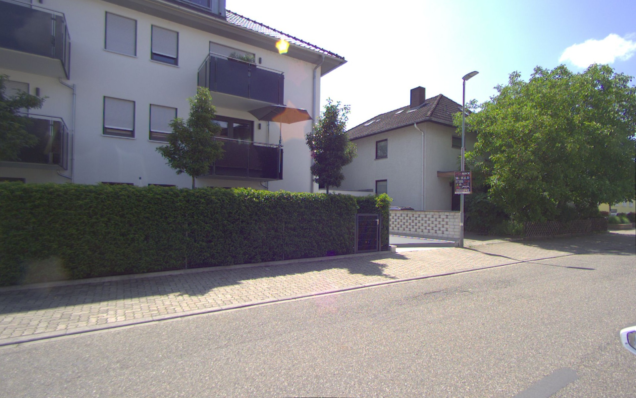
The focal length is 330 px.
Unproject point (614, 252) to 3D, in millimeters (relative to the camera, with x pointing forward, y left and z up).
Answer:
(11330, -10214, -1706)

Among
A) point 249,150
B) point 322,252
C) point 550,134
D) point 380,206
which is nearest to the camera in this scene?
point 322,252

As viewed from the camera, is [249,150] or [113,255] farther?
[249,150]

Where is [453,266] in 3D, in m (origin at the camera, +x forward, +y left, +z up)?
(8.81, -3.59, -1.70)

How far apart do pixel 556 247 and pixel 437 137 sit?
31.9 ft

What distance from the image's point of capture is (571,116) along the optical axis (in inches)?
651

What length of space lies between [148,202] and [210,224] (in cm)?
143

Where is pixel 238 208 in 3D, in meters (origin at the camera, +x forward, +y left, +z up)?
(8.21, 2.08, -0.16)

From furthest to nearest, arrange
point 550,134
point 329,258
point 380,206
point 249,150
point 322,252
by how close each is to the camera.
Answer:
point 550,134 > point 249,150 > point 380,206 > point 322,252 > point 329,258

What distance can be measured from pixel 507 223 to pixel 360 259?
11.0m

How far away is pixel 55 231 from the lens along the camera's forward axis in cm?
630

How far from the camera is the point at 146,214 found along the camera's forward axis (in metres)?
7.17

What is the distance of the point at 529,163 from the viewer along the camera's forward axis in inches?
585

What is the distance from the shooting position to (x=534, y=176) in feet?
55.6

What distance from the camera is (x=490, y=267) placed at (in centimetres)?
861

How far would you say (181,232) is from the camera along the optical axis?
7.57 m

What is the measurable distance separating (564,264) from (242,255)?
863 centimetres

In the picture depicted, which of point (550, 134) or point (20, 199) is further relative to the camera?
point (550, 134)

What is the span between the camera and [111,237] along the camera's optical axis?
6.76 metres

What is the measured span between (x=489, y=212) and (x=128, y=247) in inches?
673

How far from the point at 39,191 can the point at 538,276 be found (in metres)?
10.3

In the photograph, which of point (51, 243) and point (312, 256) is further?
point (312, 256)

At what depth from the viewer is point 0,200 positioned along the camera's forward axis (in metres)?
5.86
